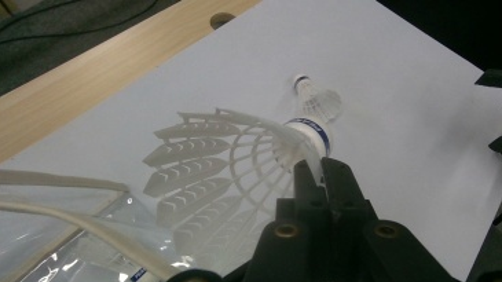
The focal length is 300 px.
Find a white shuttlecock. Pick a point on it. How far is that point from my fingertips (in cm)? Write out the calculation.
Where the fingertips would meet: pixel (316, 185), depth: about 11.4 cm
White shuttlecock: pixel (319, 99), depth: about 42.9 cm
Ahead = object depth - fingertip depth = 42.9 - 11.4 = 31.5 cm
Right of the fingertips: about 3.2 cm
Down from the fingertips: about -10.2 cm
Straight-line distance = sqrt(ahead^2 + right^2 + down^2) = sqrt(31.5^2 + 3.2^2 + (-10.2)^2) = 33.3 cm
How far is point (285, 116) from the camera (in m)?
0.42
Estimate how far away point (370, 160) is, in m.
0.42
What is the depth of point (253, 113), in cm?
41.7
